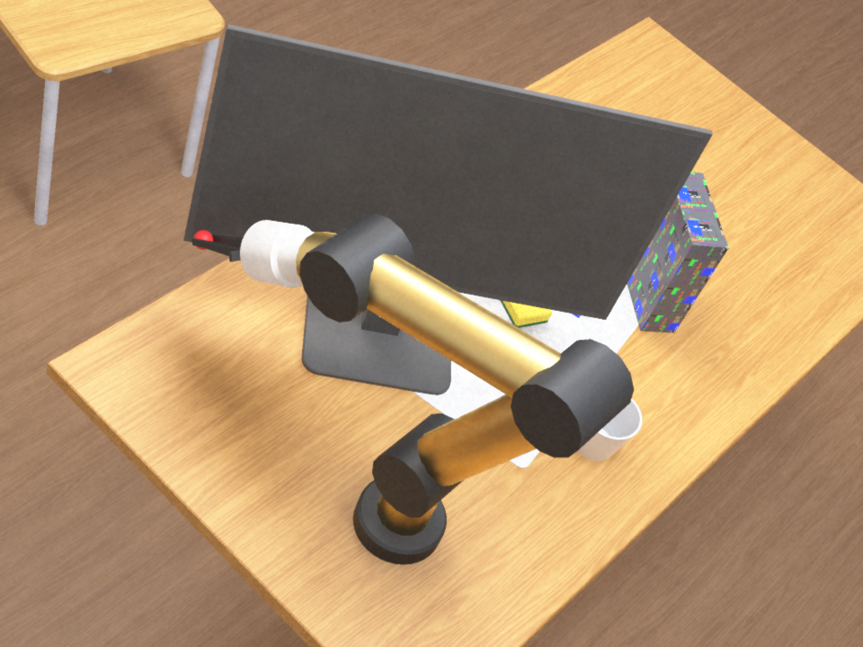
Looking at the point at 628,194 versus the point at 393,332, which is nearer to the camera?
the point at 628,194

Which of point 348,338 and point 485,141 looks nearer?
point 485,141

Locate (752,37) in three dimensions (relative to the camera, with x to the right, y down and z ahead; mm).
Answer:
(981, -874, 4369)

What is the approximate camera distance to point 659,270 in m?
2.20

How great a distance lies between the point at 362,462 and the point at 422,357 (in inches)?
8.19

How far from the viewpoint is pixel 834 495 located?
10.843 ft

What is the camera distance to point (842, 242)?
8.275 feet

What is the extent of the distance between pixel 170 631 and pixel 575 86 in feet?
4.11

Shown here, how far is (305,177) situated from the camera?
6.033ft

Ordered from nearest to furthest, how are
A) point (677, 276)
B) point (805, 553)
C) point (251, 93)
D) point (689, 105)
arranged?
point (251, 93)
point (677, 276)
point (689, 105)
point (805, 553)

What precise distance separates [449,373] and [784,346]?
595 millimetres

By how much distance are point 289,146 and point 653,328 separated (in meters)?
0.73

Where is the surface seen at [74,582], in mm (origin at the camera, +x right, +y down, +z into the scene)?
(-667, 484, 2671)

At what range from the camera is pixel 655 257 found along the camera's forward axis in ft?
7.26

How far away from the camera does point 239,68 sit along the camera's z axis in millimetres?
1701

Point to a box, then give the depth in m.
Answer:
(678, 260), 2.139 m

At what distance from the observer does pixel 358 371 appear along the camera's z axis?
6.694 ft

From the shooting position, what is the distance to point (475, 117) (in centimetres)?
175.5
